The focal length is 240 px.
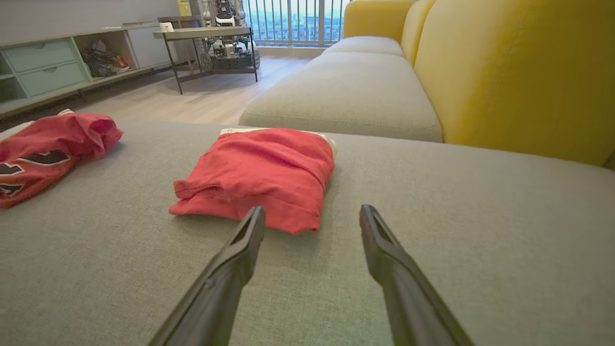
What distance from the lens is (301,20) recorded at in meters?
3.524

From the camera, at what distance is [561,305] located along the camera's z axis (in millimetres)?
175

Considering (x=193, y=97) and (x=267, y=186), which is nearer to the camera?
(x=267, y=186)

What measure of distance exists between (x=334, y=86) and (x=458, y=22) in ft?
1.316

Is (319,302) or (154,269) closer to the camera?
(319,302)

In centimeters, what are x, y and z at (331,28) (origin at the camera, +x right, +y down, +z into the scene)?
(34.3, -244.2, 347.7)

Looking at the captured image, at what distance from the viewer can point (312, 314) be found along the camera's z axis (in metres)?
0.177

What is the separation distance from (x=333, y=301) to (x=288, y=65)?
3.392m

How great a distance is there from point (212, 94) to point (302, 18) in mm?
2429

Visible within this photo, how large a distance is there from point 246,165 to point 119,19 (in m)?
3.211

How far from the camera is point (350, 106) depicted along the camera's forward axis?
63.3 centimetres

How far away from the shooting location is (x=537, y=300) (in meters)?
0.179

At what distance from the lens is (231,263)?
0.258ft

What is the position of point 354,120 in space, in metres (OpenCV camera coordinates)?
(0.118, -0.184, 0.606)

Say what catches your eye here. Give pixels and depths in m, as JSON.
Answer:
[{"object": "folded garment", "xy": [262, 175], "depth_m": 0.218}]

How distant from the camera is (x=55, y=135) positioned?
31.8 cm

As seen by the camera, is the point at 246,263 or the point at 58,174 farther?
the point at 58,174

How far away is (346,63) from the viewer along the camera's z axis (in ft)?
3.514
